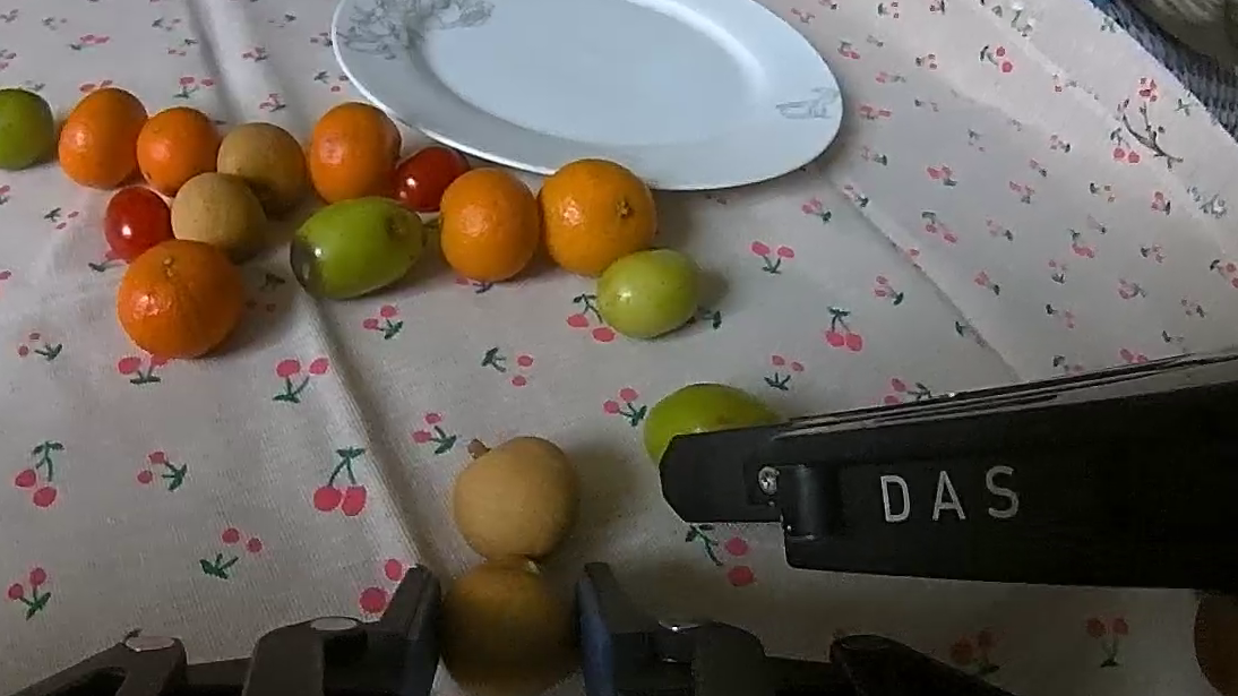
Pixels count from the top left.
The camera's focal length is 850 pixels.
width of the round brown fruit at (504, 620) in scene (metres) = 0.023
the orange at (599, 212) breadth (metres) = 0.032
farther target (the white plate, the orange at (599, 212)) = white plate
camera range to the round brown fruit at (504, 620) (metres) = 0.136
